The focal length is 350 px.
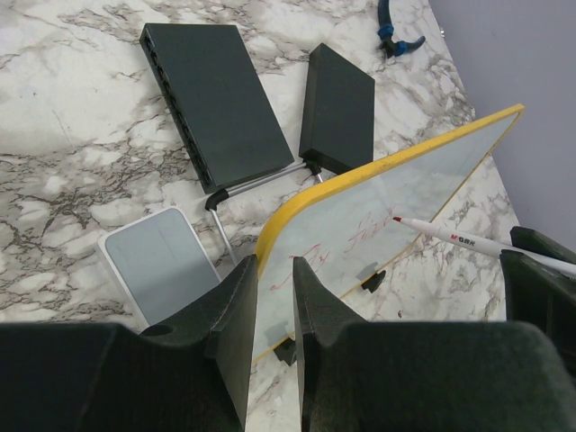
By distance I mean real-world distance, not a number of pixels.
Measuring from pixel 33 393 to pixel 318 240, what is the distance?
0.532 feet

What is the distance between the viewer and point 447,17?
0.74 metres

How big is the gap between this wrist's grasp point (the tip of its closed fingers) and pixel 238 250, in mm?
195

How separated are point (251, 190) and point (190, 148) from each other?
7.4 centimetres

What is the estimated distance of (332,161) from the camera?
41.5 cm

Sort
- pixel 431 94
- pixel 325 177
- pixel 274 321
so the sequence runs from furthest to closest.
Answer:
pixel 431 94, pixel 325 177, pixel 274 321

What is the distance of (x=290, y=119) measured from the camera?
0.42 metres

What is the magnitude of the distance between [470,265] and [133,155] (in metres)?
0.53

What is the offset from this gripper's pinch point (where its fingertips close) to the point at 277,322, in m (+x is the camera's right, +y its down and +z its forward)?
(-0.003, 0.056, 0.108)

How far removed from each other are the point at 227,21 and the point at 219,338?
41.3 cm

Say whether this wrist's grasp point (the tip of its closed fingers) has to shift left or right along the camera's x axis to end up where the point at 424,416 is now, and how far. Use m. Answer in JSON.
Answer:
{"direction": "right", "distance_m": 0.018}

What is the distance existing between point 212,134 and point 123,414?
1.008 feet

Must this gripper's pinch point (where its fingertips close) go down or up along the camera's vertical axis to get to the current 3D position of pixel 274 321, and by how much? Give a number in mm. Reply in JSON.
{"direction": "down", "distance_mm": 52}

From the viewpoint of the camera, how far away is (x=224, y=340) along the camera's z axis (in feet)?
0.26

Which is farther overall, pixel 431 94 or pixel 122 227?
pixel 431 94

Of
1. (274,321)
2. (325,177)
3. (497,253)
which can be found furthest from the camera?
(325,177)

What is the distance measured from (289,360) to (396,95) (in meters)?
0.44

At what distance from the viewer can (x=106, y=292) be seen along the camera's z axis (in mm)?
266

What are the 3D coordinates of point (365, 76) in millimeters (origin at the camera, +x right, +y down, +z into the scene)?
(103, -198, 485)

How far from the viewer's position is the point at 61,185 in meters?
0.27

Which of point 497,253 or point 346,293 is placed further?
point 346,293

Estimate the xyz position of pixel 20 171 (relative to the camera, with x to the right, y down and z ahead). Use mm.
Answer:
(-196, -35, 252)

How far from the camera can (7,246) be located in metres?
0.24

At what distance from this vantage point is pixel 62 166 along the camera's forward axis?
0.881 feet

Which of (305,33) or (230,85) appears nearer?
(230,85)

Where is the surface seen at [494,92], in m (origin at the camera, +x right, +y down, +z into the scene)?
(0.419, -0.264, 0.719)

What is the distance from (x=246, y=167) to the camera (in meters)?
0.34
